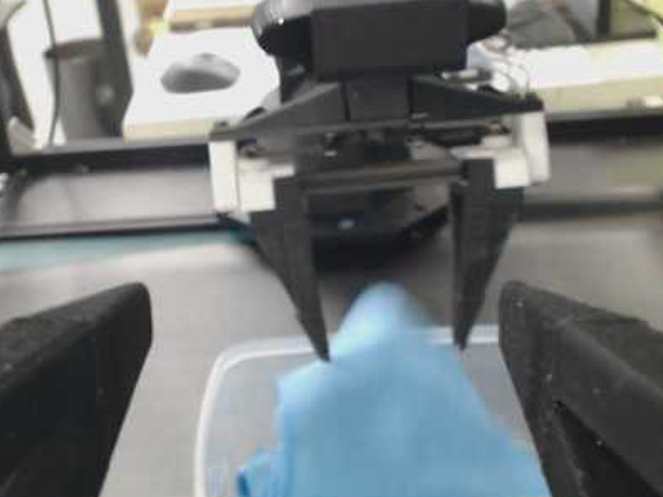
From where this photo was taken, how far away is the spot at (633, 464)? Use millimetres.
About 106 mm.
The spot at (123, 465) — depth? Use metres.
About 0.593 m.
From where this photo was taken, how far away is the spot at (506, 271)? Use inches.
About 29.3 in.
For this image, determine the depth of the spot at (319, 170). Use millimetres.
About 472 mm.
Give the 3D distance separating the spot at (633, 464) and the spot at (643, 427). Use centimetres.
About 0.6 cm.
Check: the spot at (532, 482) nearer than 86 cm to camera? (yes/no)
Yes.
